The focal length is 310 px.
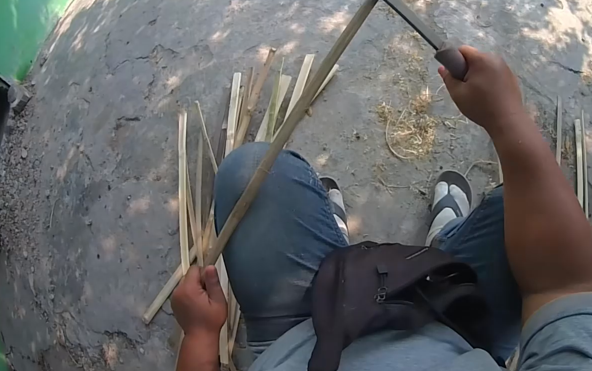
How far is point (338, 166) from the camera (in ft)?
2.644

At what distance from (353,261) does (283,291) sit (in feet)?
0.358

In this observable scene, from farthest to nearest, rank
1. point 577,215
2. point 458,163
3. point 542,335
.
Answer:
1. point 458,163
2. point 577,215
3. point 542,335

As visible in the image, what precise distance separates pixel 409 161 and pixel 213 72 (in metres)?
0.684

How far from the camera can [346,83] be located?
0.866m

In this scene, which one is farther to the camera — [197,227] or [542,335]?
[197,227]

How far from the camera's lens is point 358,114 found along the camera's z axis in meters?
0.827

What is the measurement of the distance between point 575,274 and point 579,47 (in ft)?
3.424

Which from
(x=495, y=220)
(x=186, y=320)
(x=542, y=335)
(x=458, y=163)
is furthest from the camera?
(x=458, y=163)

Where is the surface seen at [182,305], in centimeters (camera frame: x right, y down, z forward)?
(-17.4, 17.8, 41.4)

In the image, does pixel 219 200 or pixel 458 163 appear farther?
pixel 458 163

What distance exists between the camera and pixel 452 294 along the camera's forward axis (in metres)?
0.309

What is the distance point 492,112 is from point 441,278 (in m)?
0.230

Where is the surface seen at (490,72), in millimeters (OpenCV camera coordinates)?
(224, -130, 288)

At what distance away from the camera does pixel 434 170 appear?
0.756 meters

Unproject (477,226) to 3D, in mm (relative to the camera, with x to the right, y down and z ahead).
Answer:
(258, 65, 387)

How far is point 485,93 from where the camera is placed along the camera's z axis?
29.8 cm

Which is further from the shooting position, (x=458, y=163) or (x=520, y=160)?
(x=458, y=163)

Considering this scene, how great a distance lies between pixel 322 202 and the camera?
0.445 metres

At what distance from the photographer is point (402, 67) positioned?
838mm

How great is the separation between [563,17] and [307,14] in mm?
1014

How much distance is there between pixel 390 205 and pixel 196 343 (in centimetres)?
56.6

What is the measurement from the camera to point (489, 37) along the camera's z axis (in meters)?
0.782
